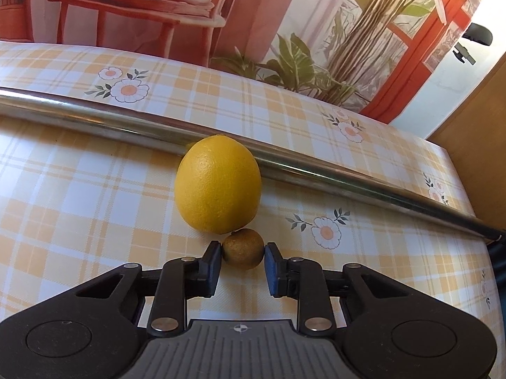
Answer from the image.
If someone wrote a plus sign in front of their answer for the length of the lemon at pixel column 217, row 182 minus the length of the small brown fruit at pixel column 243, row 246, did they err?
no

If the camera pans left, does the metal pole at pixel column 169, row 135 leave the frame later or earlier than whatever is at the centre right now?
later

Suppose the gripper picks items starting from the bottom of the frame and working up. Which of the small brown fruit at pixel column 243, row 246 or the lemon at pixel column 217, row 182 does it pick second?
the lemon

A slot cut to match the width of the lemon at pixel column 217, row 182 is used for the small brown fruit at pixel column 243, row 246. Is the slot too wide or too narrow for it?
too wide

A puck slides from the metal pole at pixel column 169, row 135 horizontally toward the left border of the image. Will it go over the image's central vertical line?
no

